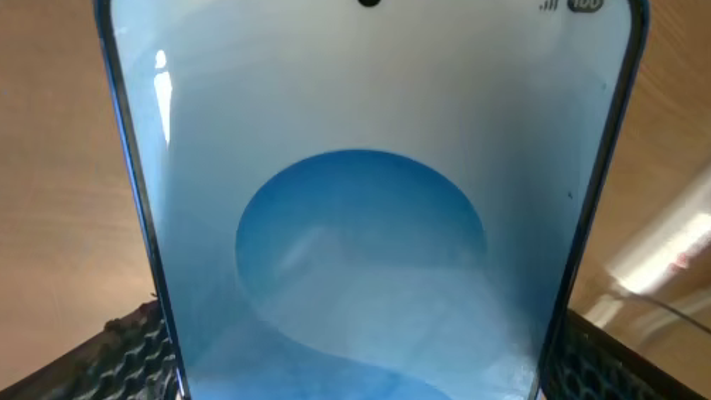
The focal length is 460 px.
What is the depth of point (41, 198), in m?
0.17
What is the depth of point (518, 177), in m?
0.07
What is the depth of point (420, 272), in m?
0.08
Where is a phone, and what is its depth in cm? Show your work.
Pixel: (371, 96)
Edges: (132, 181), (597, 194)
Size in the image = sqrt((597 - 132)^2 + (194 - 181)^2) = 465 px
Actual size: about 7.5 cm
Depth = focal length * actual size / size in the image = 460 * 7.5 / 465 = 7.4 cm
